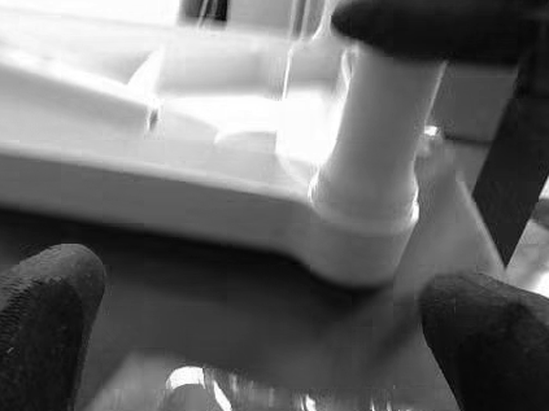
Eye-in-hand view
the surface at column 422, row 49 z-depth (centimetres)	23
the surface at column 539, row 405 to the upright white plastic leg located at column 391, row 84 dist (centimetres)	19
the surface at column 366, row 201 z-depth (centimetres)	27
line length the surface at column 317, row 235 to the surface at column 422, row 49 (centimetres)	11
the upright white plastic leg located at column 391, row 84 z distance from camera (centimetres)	24
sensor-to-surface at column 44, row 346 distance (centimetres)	7
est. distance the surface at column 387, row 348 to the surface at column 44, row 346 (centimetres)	23
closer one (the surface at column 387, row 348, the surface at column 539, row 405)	surface at column 539, row 405
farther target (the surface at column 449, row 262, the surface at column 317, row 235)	surface at column 449, row 262
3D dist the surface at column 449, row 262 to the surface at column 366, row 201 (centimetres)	11
